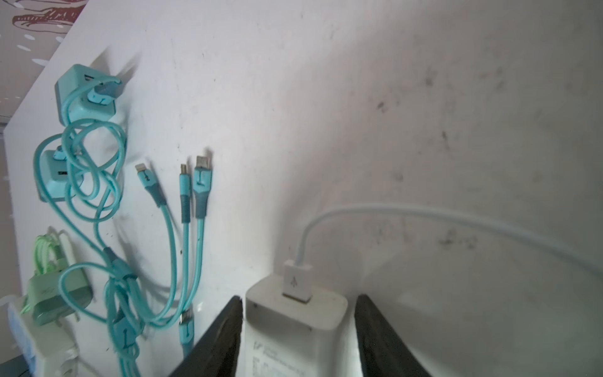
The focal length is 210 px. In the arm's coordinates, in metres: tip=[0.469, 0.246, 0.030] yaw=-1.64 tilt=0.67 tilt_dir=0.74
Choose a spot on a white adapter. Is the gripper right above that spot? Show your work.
White adapter: pixel (292, 329)
Where the gripper would land: (298, 306)
Offset right in the picture ≈ 0.003 m
Offset up in the picture ≈ -0.003 m
Picture right, in the arm's axes = (cos(yaw), sin(yaw)) = (cos(-1.64), sin(-1.64)) = (-0.069, -0.998)
Picture up, in the arm's axes = (-sin(yaw), cos(yaw)) = (0.998, -0.069)
Move = offset right * picture right + offset up * picture up = 0.003 * (-0.069, -0.998) + (-0.003) * (0.998, -0.069) = (-0.003, -0.003) m
Goal = tip + move = (0.469, 0.246) + (-0.003, -0.003) = (0.466, 0.243) m
Distance to move = sqrt((-0.003)^2 + (-0.003)^2) = 0.004 m
Lined up (within 0.02 m)? 0.004 < 0.02, so yes
